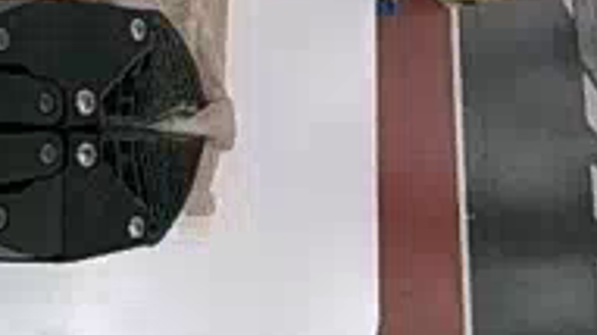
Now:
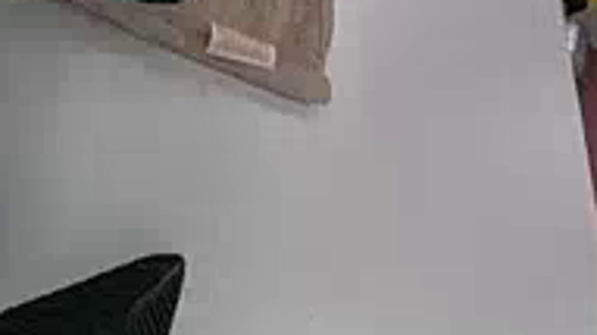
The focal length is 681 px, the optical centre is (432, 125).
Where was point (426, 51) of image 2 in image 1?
out of view
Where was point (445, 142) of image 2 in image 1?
[266, 26]
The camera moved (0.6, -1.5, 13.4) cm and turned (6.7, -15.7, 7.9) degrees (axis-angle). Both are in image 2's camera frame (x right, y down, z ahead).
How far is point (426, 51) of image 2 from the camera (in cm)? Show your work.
Same point in image 1: out of view, so can't triangulate
Depth ≈ 38.8 cm
